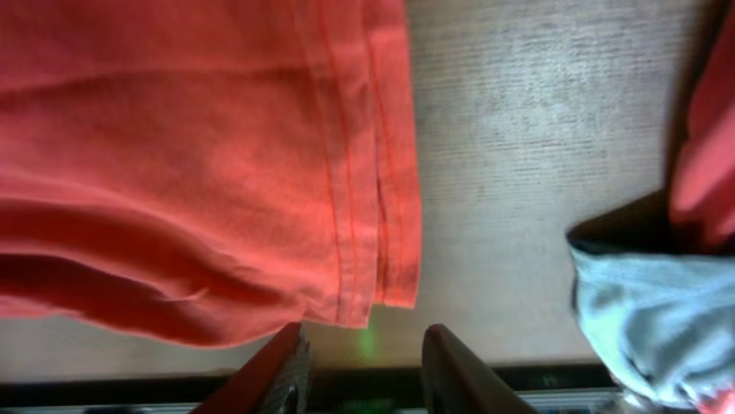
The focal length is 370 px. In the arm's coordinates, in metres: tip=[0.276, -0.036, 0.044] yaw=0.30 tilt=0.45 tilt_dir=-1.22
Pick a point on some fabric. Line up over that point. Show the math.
Fabric: pixel (210, 205)
Where the gripper would land: (361, 200)
Offset right in the image ≈ -0.050 m
Offset up in the image ≈ 0.000 m
Image right, in the arm's axes = (cos(yaw), sin(yaw)) = (cos(0.30), sin(0.30)) = (0.955, 0.296)
Image up, in the arm's axes = (-sin(yaw), cos(yaw)) = (-0.296, 0.955)
Move = offset right * image right + offset up * image up = -0.050 * (0.955, 0.296) + 0.000 * (-0.296, 0.955) = (-0.048, -0.015) m
Target = tip + move = (0.276, -0.036) + (-0.048, -0.015) = (0.228, -0.051) m
Length of the move = sqrt((-0.048)^2 + (-0.015)^2) = 0.050 m
Lined up already (within 0.02 m)? 0.050 >= 0.02, so no
